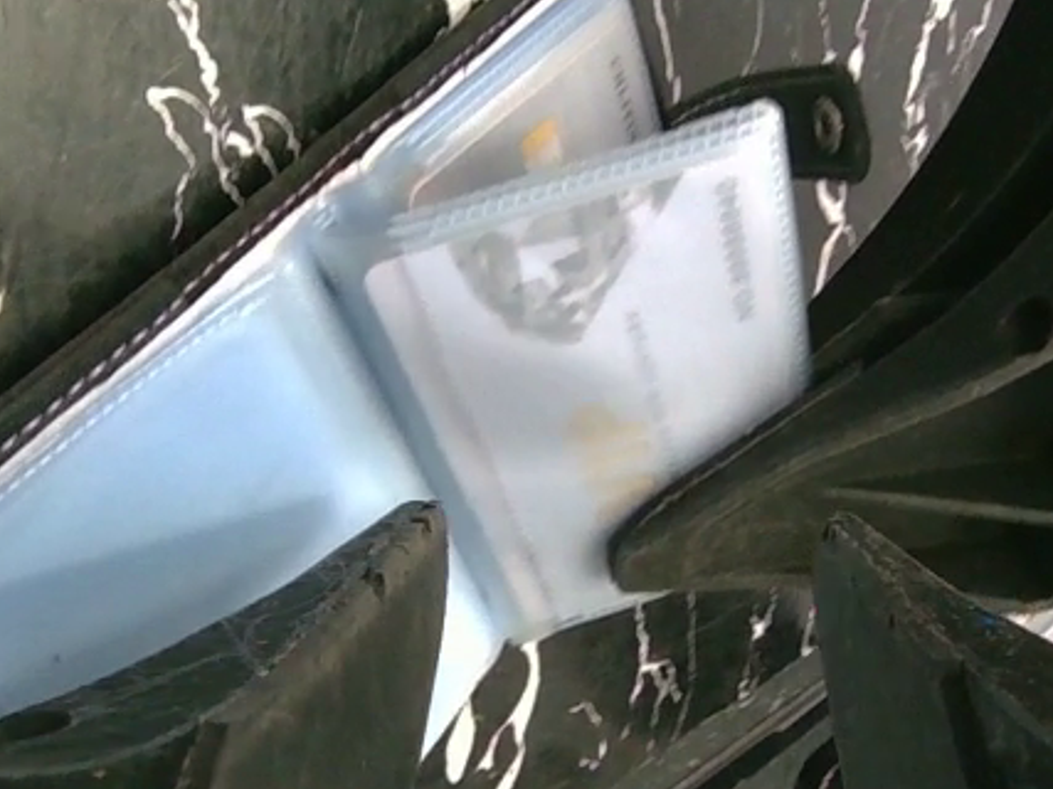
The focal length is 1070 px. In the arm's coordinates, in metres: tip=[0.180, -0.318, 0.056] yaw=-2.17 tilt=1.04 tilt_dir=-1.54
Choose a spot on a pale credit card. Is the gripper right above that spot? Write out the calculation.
Pale credit card: at (602, 336)
Where the gripper would land: (473, 483)
Error right in the picture ≈ 0.010 m
Error up in the picture ≈ 0.024 m
Picture right, in the arm's axes = (cos(yaw), sin(yaw)) = (cos(-2.17), sin(-2.17)) = (-0.564, -0.826)
Picture up, in the arm's axes = (-sin(yaw), cos(yaw)) = (0.826, -0.564)
Move = error right × picture right + error up × picture up = 0.010 × (-0.564, -0.826) + 0.024 × (0.826, -0.564) = (0.014, -0.022) m
Target = tip + move = (0.180, -0.318) + (0.014, -0.022) = (0.194, -0.340) m
Distance to move = √(0.014² + (-0.022)²) = 0.026 m
Lined up (within 0.02 m)? 0.026 ≥ 0.02, so no
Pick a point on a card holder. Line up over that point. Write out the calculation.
Card holder: at (109, 521)
Where the gripper would land: (473, 483)
Error right in the picture ≈ -0.052 m
Error up in the picture ≈ 0.011 m, after correcting for the viewing angle (in raw pixels, the point is below the landing spot)
Picture right, in the arm's axes = (cos(yaw), sin(yaw)) = (cos(-2.17), sin(-2.17)) = (-0.564, -0.826)
Picture up, in the arm's axes = (-sin(yaw), cos(yaw)) = (0.826, -0.564)
Move = error right × picture right + error up × picture up = -0.052 × (-0.564, -0.826) + 0.011 × (0.826, -0.564) = (0.038, 0.037) m
Target = tip + move = (0.180, -0.318) + (0.038, 0.037) = (0.218, -0.281) m
Distance to move = √(0.038² + 0.037²) = 0.053 m
Lined up to begin with (within 0.02 m)? 0.053 ≥ 0.02, so no
